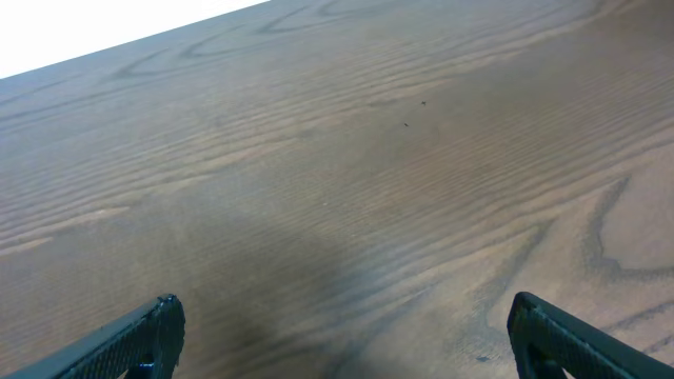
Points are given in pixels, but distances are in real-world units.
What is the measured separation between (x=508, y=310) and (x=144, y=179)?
0.311 m

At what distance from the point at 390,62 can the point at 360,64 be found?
0.113 ft

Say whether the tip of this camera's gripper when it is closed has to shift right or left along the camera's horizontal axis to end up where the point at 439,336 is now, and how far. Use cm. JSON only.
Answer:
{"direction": "right", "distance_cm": 6.0}

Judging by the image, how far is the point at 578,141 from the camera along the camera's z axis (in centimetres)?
28.9

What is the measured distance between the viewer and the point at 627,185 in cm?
25.5

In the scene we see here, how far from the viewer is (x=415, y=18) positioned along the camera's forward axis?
18.41 inches

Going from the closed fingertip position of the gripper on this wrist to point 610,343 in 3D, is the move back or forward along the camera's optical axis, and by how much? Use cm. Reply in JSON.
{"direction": "back", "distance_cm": 3.2}

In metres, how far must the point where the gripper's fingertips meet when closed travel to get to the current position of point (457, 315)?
0.139

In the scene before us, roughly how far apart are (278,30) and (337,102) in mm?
204

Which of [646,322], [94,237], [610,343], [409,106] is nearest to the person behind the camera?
[610,343]

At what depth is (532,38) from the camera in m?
0.404

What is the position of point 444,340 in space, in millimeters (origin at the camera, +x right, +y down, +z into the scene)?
(61, 88, 198)

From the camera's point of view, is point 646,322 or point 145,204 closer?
point 646,322

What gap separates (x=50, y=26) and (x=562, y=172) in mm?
637

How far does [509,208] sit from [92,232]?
330 millimetres

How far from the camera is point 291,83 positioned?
0.391 meters

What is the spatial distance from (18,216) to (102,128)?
118 mm

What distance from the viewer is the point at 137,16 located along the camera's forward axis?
496mm

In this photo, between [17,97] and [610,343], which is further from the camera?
[17,97]

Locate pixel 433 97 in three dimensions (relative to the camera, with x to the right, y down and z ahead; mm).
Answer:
(95, -94, 348)

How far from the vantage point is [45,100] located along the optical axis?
0.423 meters

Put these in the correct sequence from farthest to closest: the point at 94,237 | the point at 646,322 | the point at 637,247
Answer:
the point at 94,237
the point at 637,247
the point at 646,322

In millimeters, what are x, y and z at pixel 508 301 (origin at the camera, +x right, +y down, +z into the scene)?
(103, 69, 209)

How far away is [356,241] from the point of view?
0.247 m

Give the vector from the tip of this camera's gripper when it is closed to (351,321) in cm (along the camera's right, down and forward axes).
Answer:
(0.8, 4.7, 11.5)

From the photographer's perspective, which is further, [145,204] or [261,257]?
[145,204]

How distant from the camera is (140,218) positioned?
0.281 m
